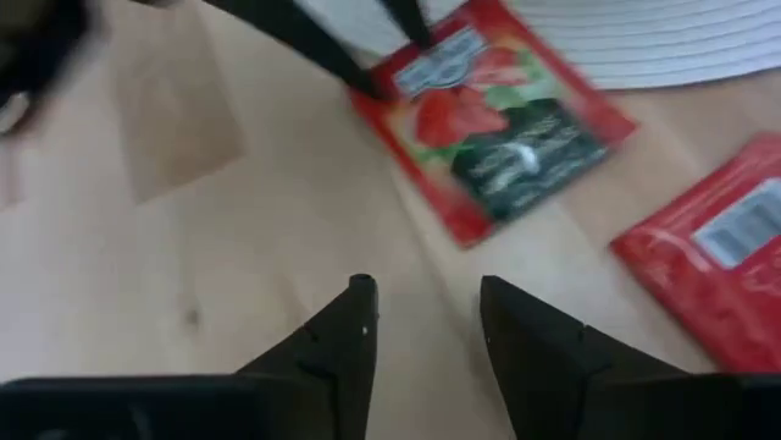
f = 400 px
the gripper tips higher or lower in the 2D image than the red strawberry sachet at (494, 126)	lower
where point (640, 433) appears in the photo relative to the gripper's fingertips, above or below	below
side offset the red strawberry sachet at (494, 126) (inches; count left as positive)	-1
